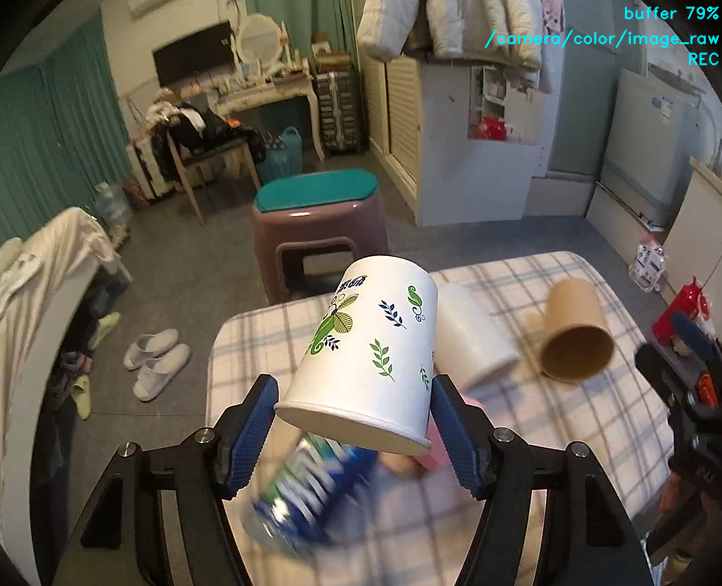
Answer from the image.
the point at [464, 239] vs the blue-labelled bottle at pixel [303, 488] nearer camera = The blue-labelled bottle at pixel [303, 488].
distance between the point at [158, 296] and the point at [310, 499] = 140 cm.
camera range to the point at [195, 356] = 90 cm.
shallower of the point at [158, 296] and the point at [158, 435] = The point at [158, 435].
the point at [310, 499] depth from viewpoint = 15 cm.
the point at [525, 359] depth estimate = 27 cm.
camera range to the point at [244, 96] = 158 cm.
